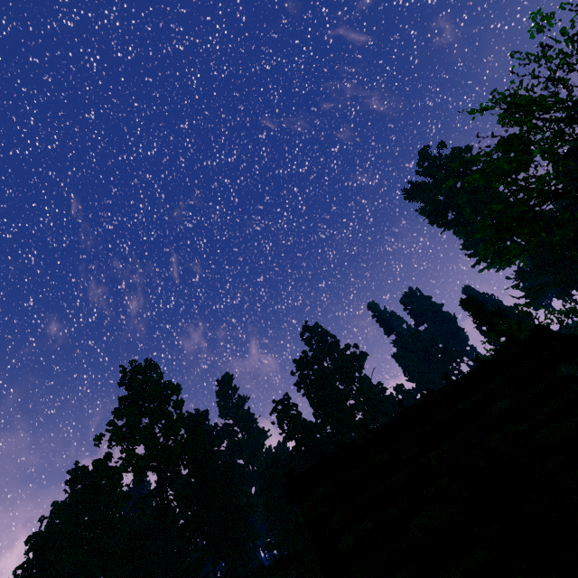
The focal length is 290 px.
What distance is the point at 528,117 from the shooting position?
9844 millimetres

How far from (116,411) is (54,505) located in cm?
2749

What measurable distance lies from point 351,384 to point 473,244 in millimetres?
48283

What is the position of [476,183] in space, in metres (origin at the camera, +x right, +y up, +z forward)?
(10.36, 5.82, 15.98)

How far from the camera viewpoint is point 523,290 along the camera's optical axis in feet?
227

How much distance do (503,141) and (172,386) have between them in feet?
217

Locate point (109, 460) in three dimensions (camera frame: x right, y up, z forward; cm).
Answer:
(-3516, -3357, 5669)

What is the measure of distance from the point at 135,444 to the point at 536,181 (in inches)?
2842

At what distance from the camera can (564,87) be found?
1089cm

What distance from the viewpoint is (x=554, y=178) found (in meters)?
10.9

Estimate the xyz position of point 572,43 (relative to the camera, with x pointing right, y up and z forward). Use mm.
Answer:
(10187, 8822, 10398)

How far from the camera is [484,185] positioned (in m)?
61.8

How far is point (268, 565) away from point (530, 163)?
106 feet

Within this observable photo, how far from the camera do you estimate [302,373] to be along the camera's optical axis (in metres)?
71.5

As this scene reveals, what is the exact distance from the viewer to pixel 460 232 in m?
76.8

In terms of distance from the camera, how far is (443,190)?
76688 millimetres

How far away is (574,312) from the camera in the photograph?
80.8ft
